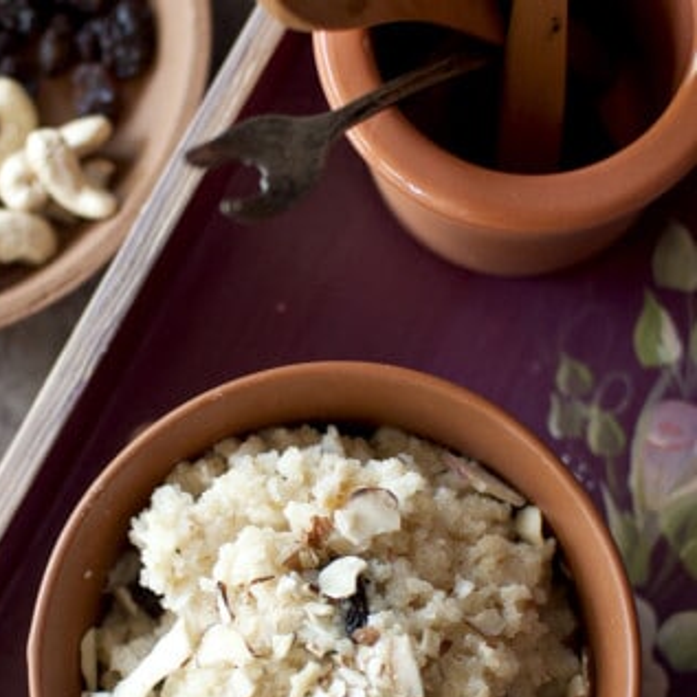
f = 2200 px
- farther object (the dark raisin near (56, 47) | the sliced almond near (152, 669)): the dark raisin
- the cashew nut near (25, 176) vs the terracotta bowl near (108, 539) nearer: the terracotta bowl
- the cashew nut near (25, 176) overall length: 1.1 inches
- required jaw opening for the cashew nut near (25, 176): 0.7 inches
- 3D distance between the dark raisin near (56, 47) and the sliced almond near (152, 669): 6.2 inches
